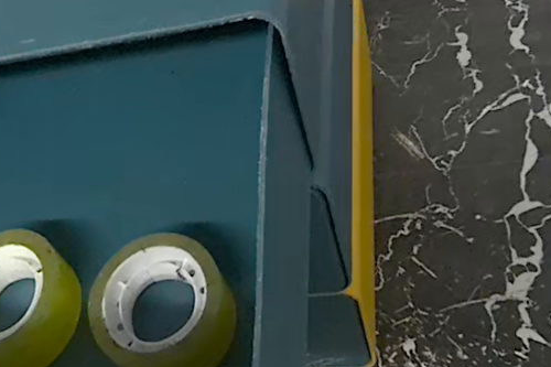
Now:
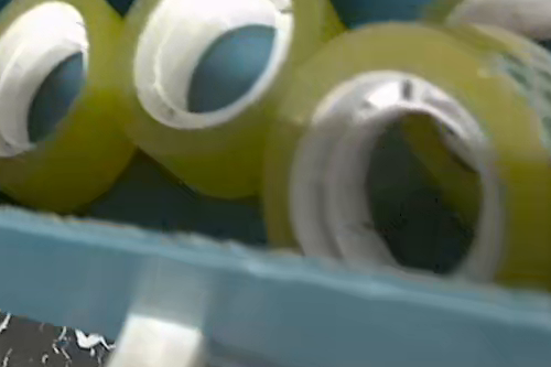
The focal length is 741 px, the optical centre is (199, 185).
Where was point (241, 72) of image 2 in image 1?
[17, 307]
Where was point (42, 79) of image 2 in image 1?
out of view
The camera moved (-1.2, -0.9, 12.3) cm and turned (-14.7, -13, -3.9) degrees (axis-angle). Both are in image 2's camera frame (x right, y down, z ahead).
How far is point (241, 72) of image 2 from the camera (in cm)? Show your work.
Same point in image 1: (17, 307)
Lens distortion: small, but non-square pixels can throw off triangulation
Estimated depth ≈ 16.1 cm
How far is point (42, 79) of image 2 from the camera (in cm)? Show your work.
Same point in image 1: out of view, so can't triangulate
Estimated depth ≈ 18.7 cm
